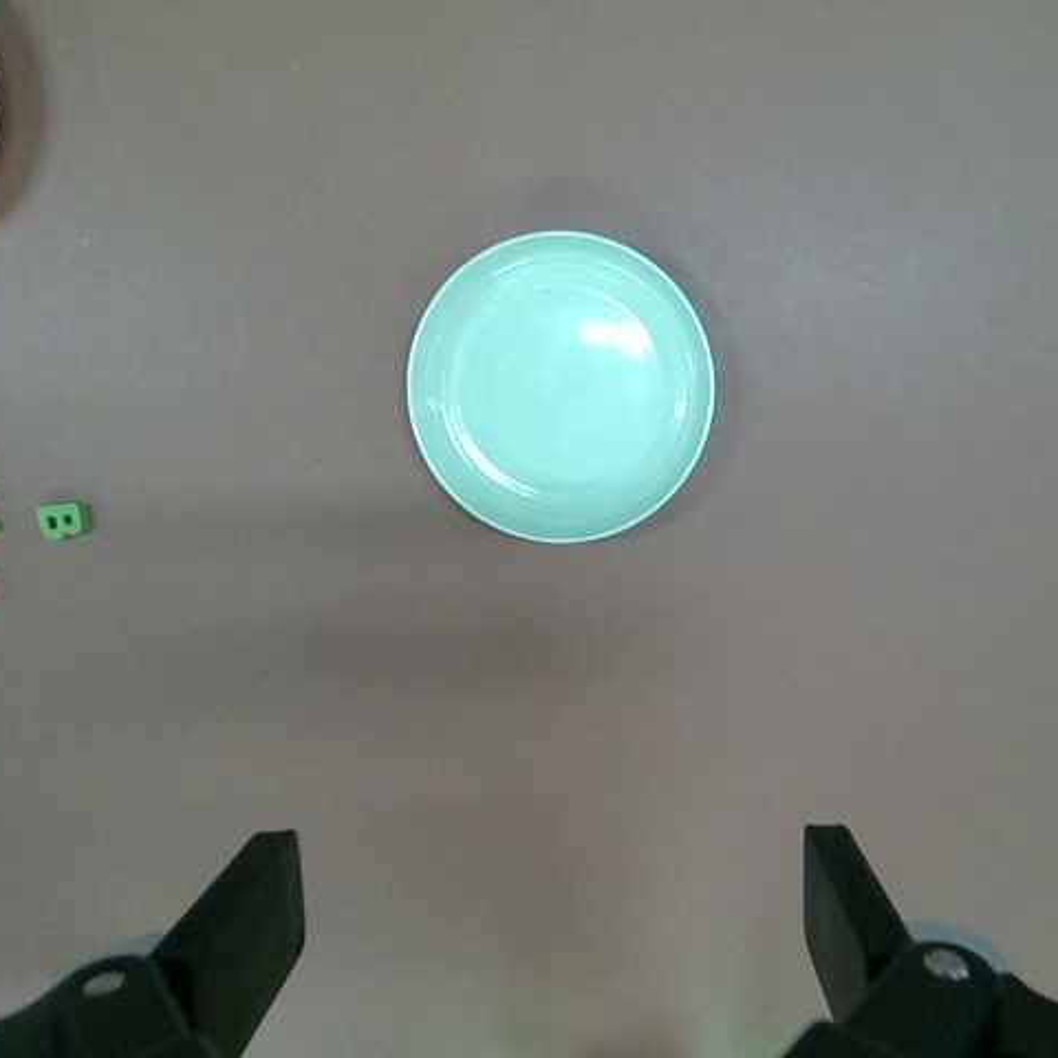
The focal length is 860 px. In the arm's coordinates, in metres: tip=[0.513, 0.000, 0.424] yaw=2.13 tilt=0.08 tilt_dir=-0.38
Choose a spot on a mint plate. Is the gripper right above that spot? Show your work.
Mint plate: pixel (560, 389)
Where the gripper would land: (624, 524)
Gap right in the image ~ -0.042 m
Gap up in the image ~ 0.089 m
Image right, in the arm's axes = (cos(yaw), sin(yaw)) = (cos(2.13), sin(2.13)) = (-0.531, 0.848)
Image up, in the arm's axes = (-sin(yaw), cos(yaw)) = (-0.848, -0.531)
Move = gap right * image right + gap up * image up = -0.042 * (-0.531, 0.848) + 0.089 * (-0.848, -0.531) = (-0.053, -0.083) m
New position = tip + move = (0.513, 0.000) + (-0.053, -0.083) = (0.460, -0.083) m
Distance to move = sqrt((-0.053)**2 + (-0.083)**2) = 0.098 m
Lined up (within 0.02 m)? 0.098 >= 0.02, so no
